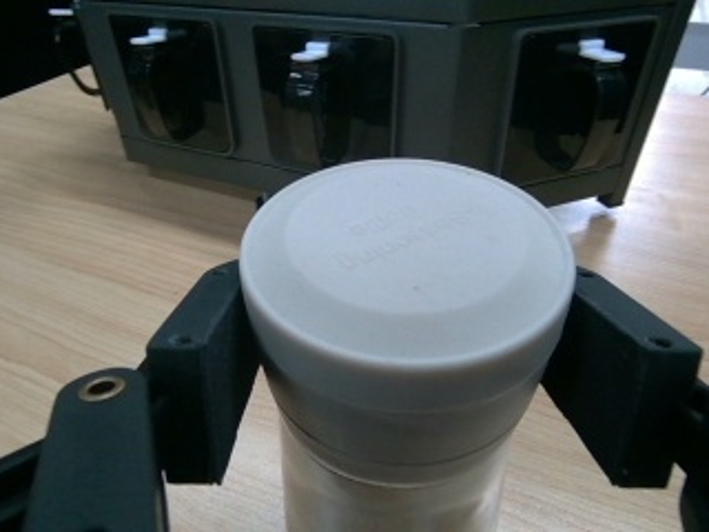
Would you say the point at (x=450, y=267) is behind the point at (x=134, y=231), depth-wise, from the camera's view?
nope
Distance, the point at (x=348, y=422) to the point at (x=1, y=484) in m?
0.046 m
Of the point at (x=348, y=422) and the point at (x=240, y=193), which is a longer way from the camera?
the point at (x=240, y=193)
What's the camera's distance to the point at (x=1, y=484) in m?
0.061 m
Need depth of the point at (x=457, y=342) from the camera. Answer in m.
0.067 m
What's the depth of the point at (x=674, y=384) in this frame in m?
0.070 m
